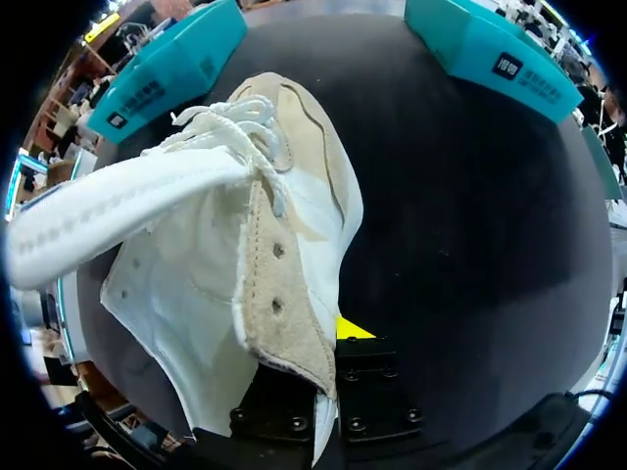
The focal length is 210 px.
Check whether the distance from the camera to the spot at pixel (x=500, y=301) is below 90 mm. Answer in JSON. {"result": false}
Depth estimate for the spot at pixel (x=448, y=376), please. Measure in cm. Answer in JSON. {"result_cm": 15.8}
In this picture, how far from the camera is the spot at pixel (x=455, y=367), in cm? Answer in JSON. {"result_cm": 15.9}
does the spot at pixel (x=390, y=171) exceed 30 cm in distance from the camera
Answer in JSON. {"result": false}
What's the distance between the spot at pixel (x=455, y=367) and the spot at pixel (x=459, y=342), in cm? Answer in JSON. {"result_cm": 3.1}
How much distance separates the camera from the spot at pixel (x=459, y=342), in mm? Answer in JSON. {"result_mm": 164}
